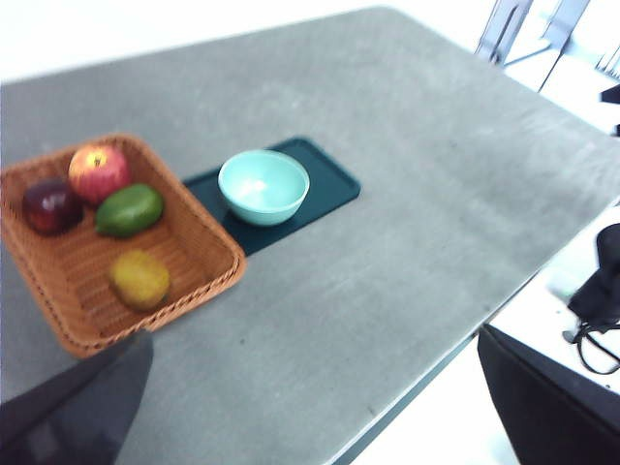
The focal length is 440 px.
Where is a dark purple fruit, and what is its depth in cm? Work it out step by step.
Location: (52, 208)
Opposite edges: (39, 182), (63, 231)
Size in pixels = √((63 - 39)² + (231 - 182)²) = 55 px
Physical size ≈ 6.2 cm
Distance = focal length · physical size / size in pixels = 440 · 6.2 / 55 = 49.6 cm
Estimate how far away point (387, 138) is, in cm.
81.4
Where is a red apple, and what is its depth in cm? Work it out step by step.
Location: (98, 167)
Opposite edges: (72, 187), (122, 154)
Size in pixels = √((122 - 72)² + (187 - 154)²) = 60 px
Physical size ≈ 7.1 cm
Distance = focal length · physical size / size in pixels = 440 · 7.1 / 60 = 52.1 cm
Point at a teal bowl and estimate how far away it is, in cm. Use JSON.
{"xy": [263, 184], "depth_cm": 65.3}
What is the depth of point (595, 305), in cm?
56.3
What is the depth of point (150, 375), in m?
0.457
